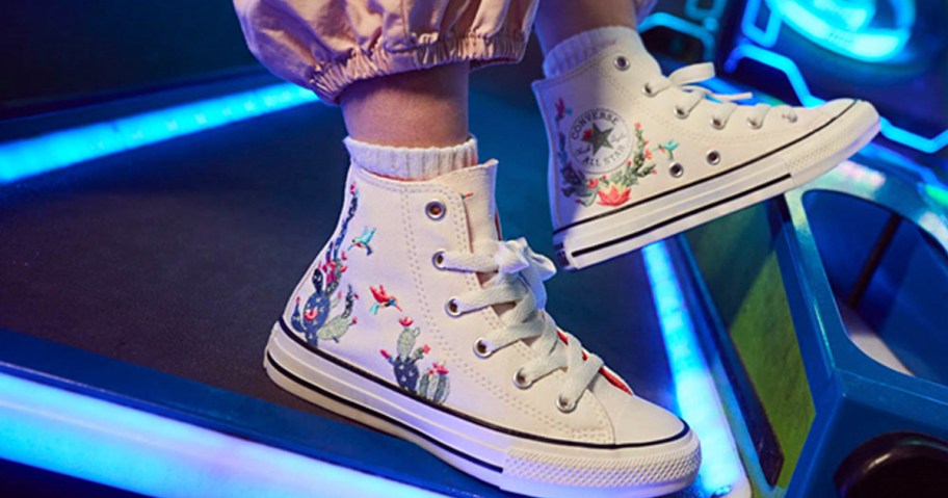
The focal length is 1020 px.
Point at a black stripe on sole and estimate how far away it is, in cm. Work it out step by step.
Position in the image: (468, 416)
Opposite edges: (281, 329), (686, 435)
Size in the image = √((686 − 281)² + (435 − 329)²) = 419 px
Real size ≈ 21.9 cm
Depth = focal length × real size ÷ size in the image = 1020 × 21.9 ÷ 419 = 53.3 cm
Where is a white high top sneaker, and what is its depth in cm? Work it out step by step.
Position in the image: (670, 152)
Opposite edges: (552, 161), (876, 130)
Size in the image = √((876 − 552)² + (161 − 130)²) = 325 px
Real size ≈ 21.7 cm
Depth = focal length × real size ÷ size in the image = 1020 × 21.7 ÷ 325 = 68.1 cm
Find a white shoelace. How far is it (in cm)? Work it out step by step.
Position in the image: (524, 313)
Opposite edges: (476, 244), (580, 396)
Size in the image = √((580 − 476)² + (396 − 244)²) = 184 px
Real size ≈ 9.4 cm
Depth = focal length × real size ÷ size in the image = 1020 × 9.4 ÷ 184 = 52.1 cm
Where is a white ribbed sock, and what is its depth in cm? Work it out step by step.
Position in the image: (412, 159)
Opposite edges: (349, 156), (476, 159)
Size in the image = √((476 − 349)² + (159 − 156)²) = 127 px
Real size ≈ 6.5 cm
Depth = focal length × real size ÷ size in the image = 1020 × 6.5 ÷ 127 = 52.2 cm
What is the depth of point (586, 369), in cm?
52.4
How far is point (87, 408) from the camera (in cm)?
48.0
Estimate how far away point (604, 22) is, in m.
0.697
